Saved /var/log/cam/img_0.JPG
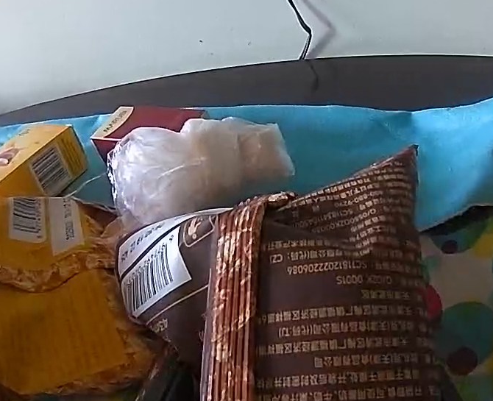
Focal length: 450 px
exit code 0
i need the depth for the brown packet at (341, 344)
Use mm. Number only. 87
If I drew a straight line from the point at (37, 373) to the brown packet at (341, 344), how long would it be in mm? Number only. 108
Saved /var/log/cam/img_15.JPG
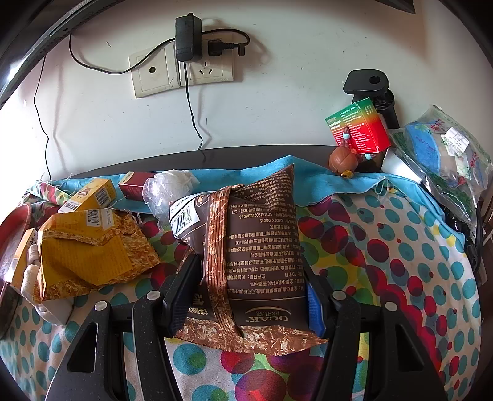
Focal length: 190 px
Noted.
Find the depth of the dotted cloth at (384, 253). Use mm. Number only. 149
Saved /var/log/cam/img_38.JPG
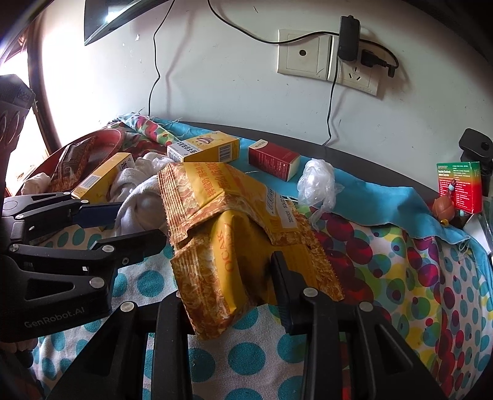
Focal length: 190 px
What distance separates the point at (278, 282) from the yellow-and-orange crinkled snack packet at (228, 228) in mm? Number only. 35
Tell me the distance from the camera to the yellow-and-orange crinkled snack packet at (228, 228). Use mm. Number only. 80
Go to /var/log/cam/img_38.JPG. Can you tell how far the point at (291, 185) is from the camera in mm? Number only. 218
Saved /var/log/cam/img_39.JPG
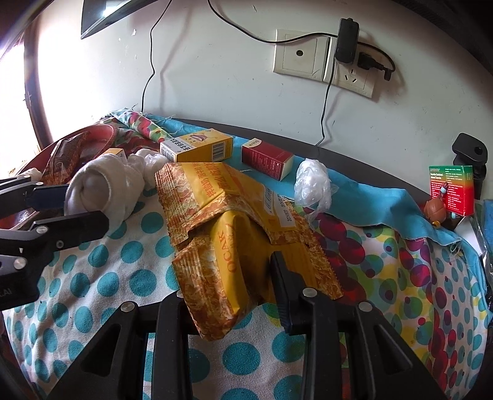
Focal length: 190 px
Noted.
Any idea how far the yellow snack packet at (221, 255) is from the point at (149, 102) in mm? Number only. 496
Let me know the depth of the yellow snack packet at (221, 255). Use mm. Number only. 76
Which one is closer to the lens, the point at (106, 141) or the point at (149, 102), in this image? point at (106, 141)
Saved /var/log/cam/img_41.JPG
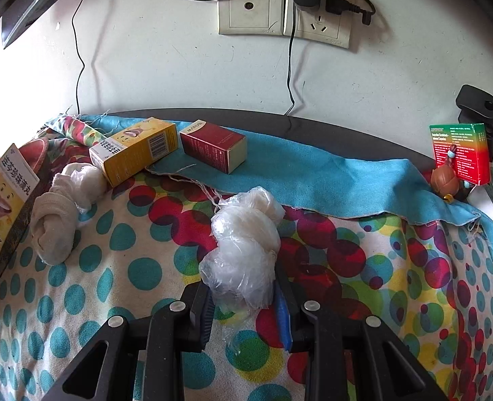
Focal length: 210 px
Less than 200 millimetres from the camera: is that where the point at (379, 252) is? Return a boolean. true
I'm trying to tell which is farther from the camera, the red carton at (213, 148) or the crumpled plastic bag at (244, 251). red carton
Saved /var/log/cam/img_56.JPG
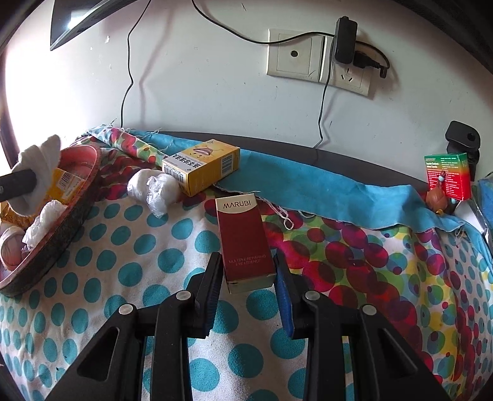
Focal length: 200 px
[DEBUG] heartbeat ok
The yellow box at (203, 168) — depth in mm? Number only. 201
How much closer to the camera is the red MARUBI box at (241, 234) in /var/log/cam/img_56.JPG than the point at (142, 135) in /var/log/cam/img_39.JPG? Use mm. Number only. 186
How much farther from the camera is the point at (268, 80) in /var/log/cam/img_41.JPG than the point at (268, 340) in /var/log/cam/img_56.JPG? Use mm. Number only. 149
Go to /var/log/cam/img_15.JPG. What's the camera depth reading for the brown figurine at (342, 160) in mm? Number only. 225
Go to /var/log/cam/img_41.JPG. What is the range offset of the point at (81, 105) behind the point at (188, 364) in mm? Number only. 239
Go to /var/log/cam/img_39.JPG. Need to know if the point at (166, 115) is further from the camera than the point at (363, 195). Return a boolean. true
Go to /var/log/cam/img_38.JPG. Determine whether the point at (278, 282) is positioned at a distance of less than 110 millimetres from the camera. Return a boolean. true
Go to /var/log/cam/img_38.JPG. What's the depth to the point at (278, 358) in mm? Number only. 95
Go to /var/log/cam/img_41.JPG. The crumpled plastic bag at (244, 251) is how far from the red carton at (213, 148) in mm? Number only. 109
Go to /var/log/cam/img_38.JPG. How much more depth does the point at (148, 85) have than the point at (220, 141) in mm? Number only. 135
